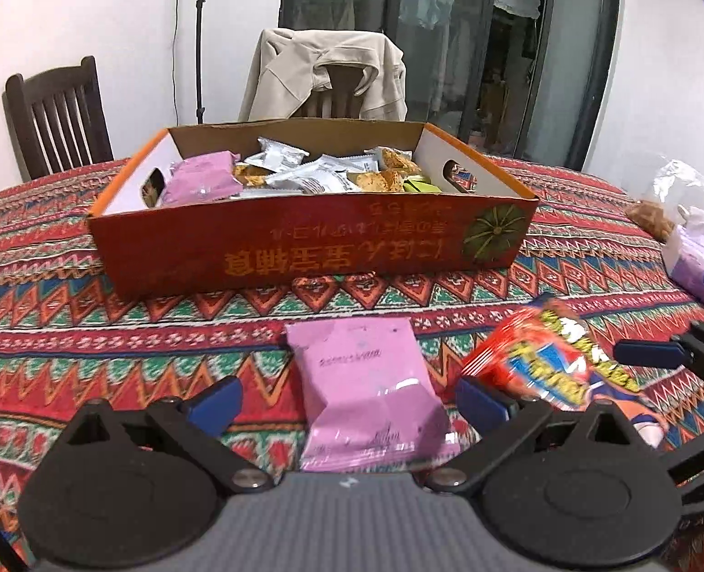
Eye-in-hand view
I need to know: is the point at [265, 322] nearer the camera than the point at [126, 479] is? no
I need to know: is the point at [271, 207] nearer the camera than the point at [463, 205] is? yes
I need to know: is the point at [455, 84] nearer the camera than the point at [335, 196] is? no
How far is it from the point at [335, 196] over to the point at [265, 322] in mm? approx. 86 mm
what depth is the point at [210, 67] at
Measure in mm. approx. 1255 mm
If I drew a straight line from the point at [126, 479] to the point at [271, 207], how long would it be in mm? approx. 162 mm
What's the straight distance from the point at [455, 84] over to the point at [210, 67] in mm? approx. 1607 mm
